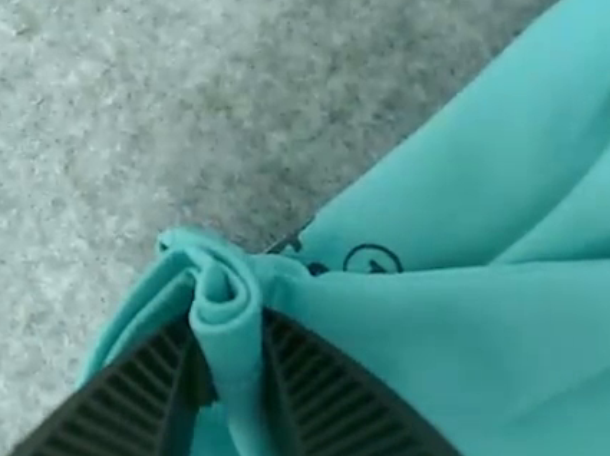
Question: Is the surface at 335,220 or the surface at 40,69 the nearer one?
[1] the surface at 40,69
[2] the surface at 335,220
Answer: 2

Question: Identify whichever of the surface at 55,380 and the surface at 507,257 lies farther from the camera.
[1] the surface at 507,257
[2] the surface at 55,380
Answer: 2

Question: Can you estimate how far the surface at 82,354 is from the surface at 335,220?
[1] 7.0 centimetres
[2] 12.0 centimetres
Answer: 1

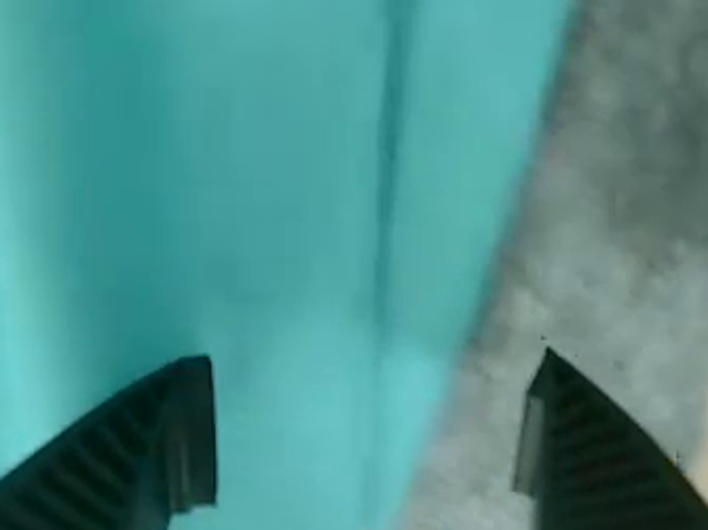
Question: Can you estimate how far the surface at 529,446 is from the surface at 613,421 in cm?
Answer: 1.0 centimetres

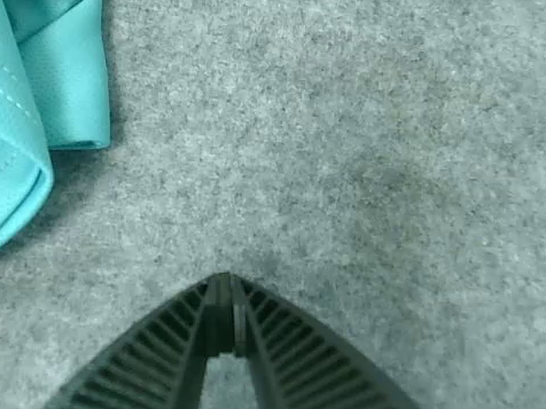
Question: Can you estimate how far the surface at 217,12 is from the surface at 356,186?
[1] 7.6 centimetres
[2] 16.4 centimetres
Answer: 1

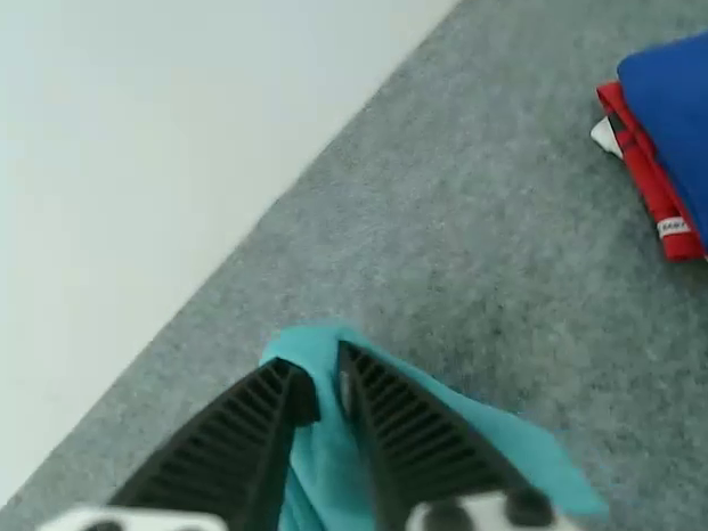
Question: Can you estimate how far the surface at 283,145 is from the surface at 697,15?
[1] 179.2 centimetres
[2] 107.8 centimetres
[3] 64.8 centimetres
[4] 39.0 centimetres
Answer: 4

